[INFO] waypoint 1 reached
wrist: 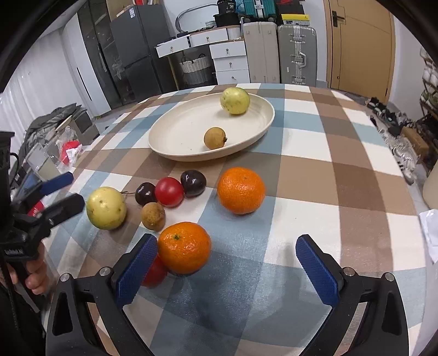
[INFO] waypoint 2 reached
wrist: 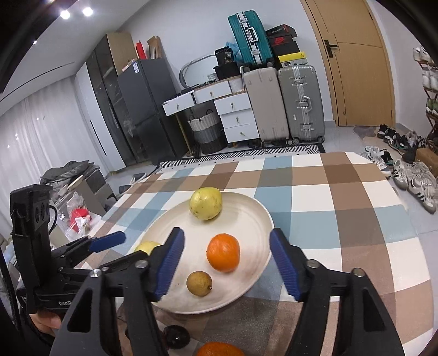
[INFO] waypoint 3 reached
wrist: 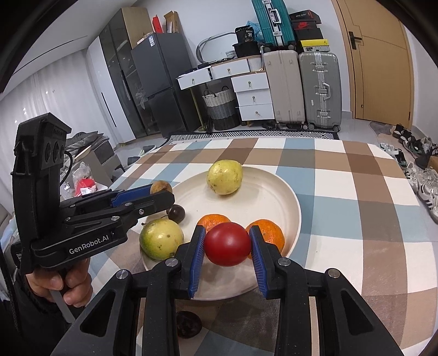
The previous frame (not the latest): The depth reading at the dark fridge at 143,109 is 74.4 in.
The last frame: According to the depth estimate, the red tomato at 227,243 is 4.1 in from the camera.
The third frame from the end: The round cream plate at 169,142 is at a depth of 10.4 in.
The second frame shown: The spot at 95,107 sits 87.0 in from the camera.
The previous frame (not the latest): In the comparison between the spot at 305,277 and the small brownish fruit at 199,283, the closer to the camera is the spot at 305,277.
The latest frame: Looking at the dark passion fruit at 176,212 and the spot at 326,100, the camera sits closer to the dark passion fruit at 176,212.
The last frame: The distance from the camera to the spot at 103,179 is 46.3 in.
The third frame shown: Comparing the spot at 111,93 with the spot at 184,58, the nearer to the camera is the spot at 184,58.
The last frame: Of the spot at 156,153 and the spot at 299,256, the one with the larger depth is the spot at 156,153.
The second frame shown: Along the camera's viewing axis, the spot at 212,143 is 79.0 in out.
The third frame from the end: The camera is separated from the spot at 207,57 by 60.2 in.
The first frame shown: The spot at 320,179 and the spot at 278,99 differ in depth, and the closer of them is the spot at 320,179.
